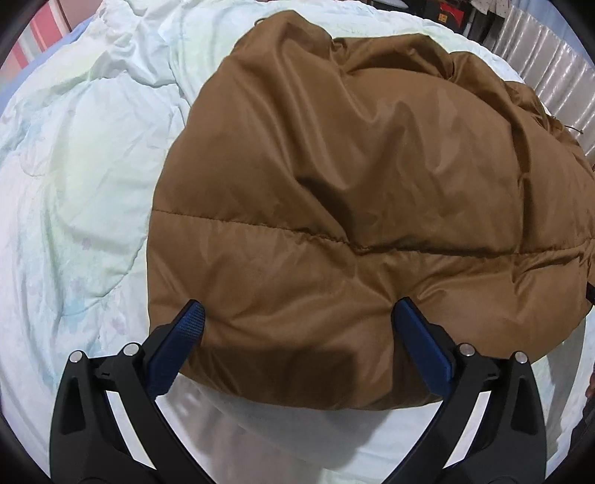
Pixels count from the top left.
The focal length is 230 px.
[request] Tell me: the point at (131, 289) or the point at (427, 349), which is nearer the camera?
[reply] In the depth comparison of the point at (131, 289) and the point at (427, 349), the closer one is the point at (427, 349).
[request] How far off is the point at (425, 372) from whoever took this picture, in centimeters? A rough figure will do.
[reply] The camera sees the point at (425, 372) at a depth of 7 cm.
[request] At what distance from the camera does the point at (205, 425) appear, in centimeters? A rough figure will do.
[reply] From the lens, the point at (205, 425) is about 15 cm away.
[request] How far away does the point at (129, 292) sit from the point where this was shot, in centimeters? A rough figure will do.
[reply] The z-distance from the camera to the point at (129, 292) is 22 cm.
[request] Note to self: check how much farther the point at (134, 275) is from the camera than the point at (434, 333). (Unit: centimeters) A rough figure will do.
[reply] From the viewpoint, the point at (134, 275) is farther than the point at (434, 333) by approximately 16 cm.
